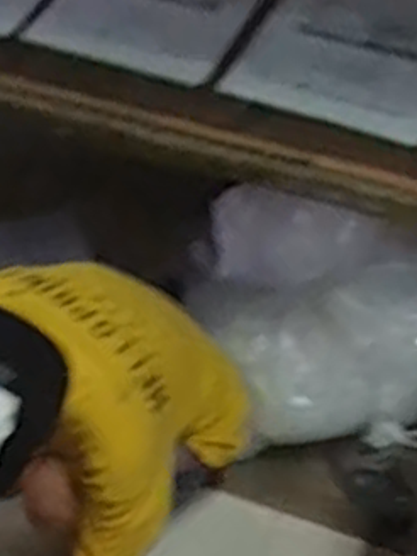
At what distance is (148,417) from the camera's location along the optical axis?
1354mm

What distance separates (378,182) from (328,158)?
92 mm

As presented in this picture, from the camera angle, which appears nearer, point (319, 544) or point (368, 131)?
point (368, 131)

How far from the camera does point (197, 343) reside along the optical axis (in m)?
1.602

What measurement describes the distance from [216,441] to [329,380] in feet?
0.894

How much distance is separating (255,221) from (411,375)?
0.428 meters

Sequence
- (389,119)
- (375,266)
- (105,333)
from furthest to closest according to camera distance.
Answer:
(375,266) → (389,119) → (105,333)

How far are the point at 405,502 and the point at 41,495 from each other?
713mm

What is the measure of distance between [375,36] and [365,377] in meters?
0.598

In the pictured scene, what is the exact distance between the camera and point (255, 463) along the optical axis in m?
1.853

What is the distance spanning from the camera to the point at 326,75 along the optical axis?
5.064ft

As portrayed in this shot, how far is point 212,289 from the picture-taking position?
2.079 meters

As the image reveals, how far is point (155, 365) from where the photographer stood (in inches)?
54.61

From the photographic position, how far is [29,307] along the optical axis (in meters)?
1.352

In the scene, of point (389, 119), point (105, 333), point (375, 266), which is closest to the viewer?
point (105, 333)

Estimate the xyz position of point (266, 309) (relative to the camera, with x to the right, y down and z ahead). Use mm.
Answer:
(106, 60, 1881)

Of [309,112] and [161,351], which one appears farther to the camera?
[309,112]

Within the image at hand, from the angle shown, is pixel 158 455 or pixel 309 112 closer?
pixel 158 455

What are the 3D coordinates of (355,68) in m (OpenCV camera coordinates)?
(0.207, -0.297, 1.535)

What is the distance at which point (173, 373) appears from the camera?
1464mm

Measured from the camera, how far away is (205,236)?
2265mm

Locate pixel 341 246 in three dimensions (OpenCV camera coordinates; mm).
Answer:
(220, -49, 1744)

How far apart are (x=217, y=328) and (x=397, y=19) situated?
2.331 feet
